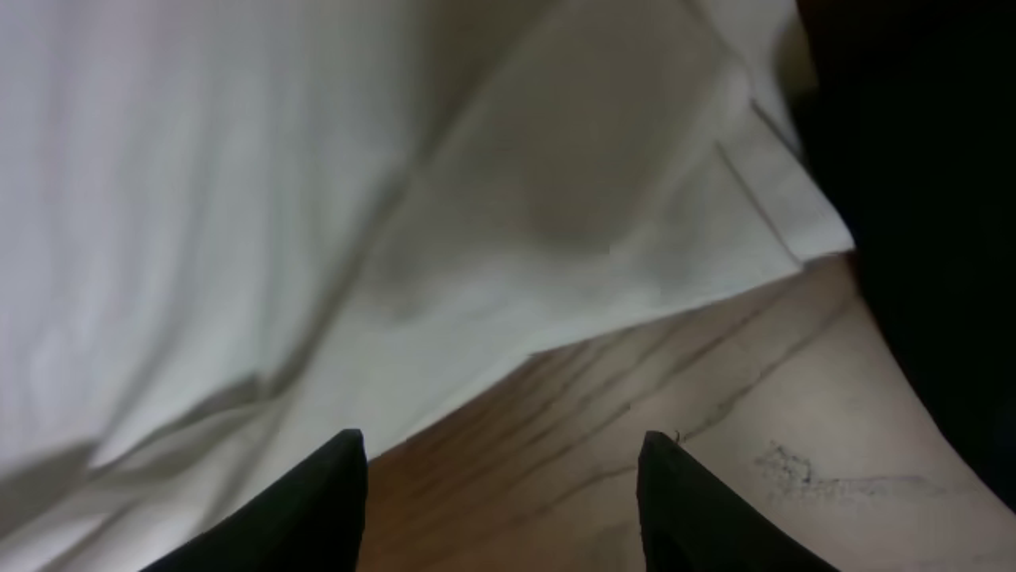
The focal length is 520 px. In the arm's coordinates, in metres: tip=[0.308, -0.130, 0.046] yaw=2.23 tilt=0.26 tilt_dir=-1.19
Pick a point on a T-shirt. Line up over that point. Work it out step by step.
T-shirt: at (746, 189)
Going straight down, the gripper lands at: (553, 338)
Error right in the image ~ 0.044 m
Error up in the image ~ 0.045 m
Image right, in the arm's axes = (cos(yaw), sin(yaw)) = (cos(2.23), sin(2.23)) = (-0.612, 0.790)
Image up, in the arm's axes = (-sin(yaw), cos(yaw)) = (-0.790, -0.612)
Move = error right * image right + error up * image up = 0.044 * (-0.612, 0.790) + 0.045 * (-0.790, -0.612) = (-0.062, 0.007) m
New position = tip + move = (0.308, -0.130) + (-0.062, 0.007) = (0.246, -0.123) m
Length of the move = sqrt((-0.062)**2 + 0.007**2) = 0.062 m
Already lined up (within 0.02 m)? 0.062 >= 0.02, so no
